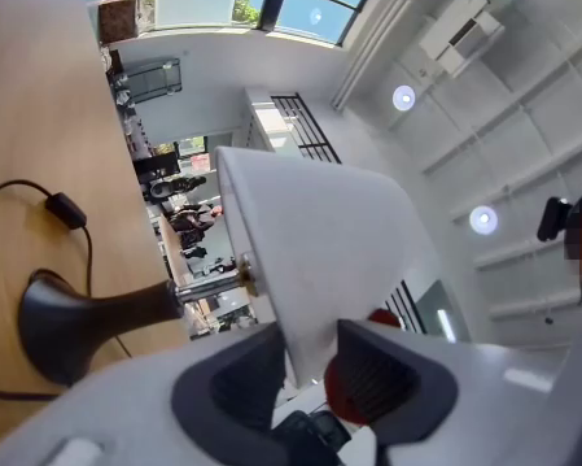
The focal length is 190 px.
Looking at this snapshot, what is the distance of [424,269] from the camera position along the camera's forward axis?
3.257m

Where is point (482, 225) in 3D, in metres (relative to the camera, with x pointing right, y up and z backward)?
(4.218, 0.145, -3.171)

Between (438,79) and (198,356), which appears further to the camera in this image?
(438,79)

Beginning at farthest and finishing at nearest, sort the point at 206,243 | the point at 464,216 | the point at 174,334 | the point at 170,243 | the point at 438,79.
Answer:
1. the point at 206,243
2. the point at 464,216
3. the point at 438,79
4. the point at 170,243
5. the point at 174,334

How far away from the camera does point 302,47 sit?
284.2 centimetres

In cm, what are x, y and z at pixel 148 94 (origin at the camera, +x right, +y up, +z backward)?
(-239.7, 225.9, -241.6)

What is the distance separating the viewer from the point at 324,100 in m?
4.263

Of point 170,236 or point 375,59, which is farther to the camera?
point 375,59

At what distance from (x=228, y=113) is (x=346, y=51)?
2917mm

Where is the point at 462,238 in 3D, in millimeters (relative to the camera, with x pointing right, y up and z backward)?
(4143, -154, -3752)

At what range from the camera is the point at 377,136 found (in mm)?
4174

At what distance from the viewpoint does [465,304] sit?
314.3 cm

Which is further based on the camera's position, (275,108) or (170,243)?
(275,108)

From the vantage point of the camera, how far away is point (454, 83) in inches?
101.31

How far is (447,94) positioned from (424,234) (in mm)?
3099

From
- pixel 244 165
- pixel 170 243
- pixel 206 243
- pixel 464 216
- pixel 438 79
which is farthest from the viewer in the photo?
pixel 206 243

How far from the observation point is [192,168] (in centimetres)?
485.0

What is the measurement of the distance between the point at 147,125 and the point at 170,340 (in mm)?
4261

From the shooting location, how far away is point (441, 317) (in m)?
3.403

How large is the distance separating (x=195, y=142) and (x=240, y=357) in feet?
17.307

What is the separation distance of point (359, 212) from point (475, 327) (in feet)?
17.468

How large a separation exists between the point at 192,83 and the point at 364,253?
4121 millimetres

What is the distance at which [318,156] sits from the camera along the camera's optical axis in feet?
11.443
